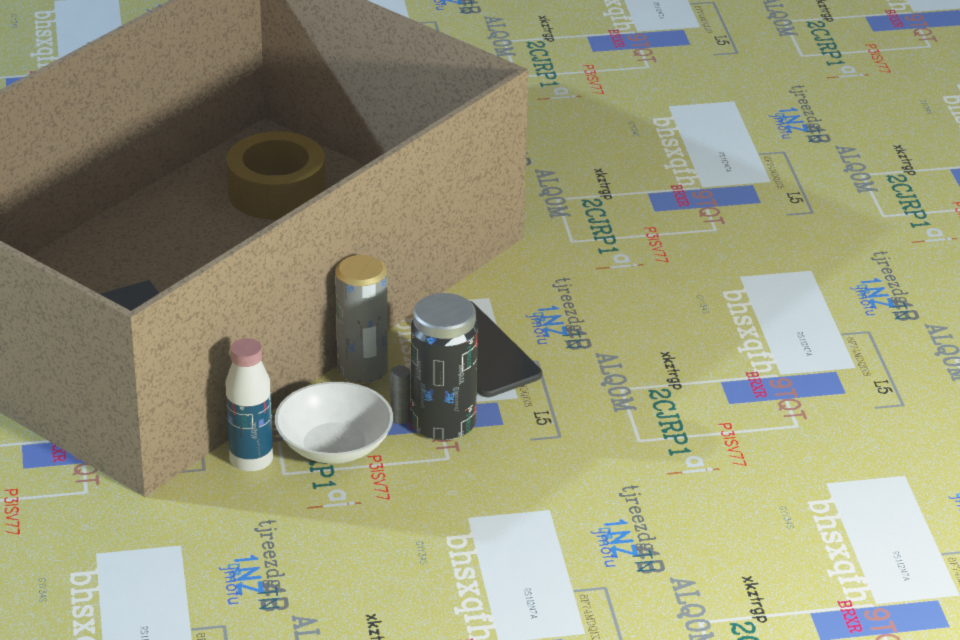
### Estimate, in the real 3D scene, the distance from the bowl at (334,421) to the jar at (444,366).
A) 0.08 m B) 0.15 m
B

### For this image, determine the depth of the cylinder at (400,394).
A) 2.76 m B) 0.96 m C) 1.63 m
A

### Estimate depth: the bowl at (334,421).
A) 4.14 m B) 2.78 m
B

